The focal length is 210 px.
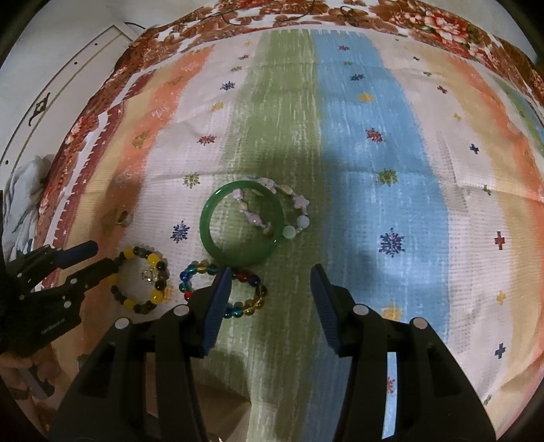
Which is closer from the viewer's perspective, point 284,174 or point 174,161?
point 284,174

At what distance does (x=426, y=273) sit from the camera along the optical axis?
132 millimetres

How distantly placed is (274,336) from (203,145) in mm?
212

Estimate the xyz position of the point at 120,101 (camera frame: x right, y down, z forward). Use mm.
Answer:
(-405, -318, 379)

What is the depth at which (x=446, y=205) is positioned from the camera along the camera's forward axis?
145 mm

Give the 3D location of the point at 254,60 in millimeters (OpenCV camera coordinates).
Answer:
(-32, -283, 289)

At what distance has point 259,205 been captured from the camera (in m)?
0.183

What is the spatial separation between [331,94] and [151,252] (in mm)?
277

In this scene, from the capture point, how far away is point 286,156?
198mm

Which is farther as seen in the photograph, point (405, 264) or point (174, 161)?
point (174, 161)

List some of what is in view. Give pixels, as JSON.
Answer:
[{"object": "green bangle", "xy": [217, 245]}, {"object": "white wall panel", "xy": [51, 85]}, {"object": "multicolour bracelet", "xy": [245, 306]}]

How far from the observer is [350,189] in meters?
0.172

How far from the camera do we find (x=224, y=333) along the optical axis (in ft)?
0.493

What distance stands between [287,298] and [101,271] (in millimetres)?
167

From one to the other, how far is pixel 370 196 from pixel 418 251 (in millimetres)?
65

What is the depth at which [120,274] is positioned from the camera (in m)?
0.186

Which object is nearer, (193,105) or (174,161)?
(174,161)

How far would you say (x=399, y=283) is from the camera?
0.136m
